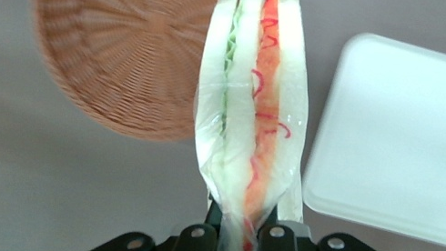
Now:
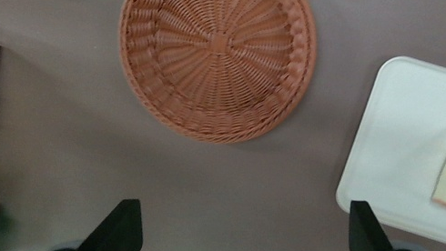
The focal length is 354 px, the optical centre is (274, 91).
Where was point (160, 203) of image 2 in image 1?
[101, 209]
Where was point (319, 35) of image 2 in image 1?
hidden
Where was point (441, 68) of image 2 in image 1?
[414, 47]
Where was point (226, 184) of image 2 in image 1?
[176, 185]
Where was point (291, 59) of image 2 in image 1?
hidden
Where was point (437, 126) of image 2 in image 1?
[410, 113]
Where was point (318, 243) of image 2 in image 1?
hidden
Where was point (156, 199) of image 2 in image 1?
[96, 205]
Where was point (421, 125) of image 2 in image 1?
[393, 111]
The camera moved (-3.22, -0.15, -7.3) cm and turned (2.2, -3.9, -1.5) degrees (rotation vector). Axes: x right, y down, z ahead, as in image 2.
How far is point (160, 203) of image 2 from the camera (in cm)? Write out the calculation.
Match in image 1: (101, 209)
Lens distortion: small
With the camera's turn undone = (101, 209) rotated by (-2.2, 3.9, 1.5) degrees = (125, 216)
Disparity in x = 125 - 160 = -35 px
Pixels from centre = 125 - 274 = -149 px
Depth = (focal length · move right - pixels from centre · move ahead) / disparity = (354 · (-3.22) - (-149) · (-7.3)) / (-35) = (-1139.88 - 1087.7) / (-35) = -2227.58 / (-35) = 63.6 cm
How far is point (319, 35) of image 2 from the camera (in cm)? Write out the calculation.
Match in image 1: hidden, so can't triangulate
Depth by eye ≈ 53.9 cm
